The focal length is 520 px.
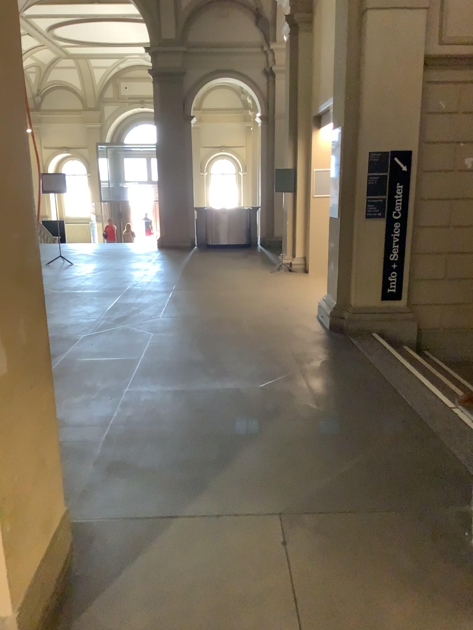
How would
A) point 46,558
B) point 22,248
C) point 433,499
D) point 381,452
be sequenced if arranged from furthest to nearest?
point 381,452, point 433,499, point 46,558, point 22,248

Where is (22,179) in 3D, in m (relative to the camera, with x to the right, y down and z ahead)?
(-0.69, -0.42, 1.71)

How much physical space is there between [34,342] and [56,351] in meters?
3.20

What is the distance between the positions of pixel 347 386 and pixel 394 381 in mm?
400

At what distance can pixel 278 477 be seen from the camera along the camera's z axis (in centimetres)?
278

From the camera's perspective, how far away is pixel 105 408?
3.66 m

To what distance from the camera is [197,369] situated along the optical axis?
4.43 metres

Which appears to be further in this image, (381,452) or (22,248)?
(381,452)

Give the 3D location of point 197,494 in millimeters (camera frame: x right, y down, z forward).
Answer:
(-193, 940, 2639)

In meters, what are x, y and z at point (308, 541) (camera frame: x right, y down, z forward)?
(0.32, 1.02, 2.29)

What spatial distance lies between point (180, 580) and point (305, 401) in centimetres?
188

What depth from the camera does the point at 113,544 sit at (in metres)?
2.28

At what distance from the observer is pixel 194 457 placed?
2998 mm

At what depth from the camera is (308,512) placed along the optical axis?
249 centimetres

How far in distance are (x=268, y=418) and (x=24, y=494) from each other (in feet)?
6.51

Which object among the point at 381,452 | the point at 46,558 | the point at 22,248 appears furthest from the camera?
the point at 381,452

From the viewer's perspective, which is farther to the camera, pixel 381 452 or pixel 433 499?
pixel 381 452

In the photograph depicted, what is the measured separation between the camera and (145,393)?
12.9ft

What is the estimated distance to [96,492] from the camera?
266 cm

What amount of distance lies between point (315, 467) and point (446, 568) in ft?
2.90

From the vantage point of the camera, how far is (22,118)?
5.62 ft

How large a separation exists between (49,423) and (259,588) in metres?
1.03
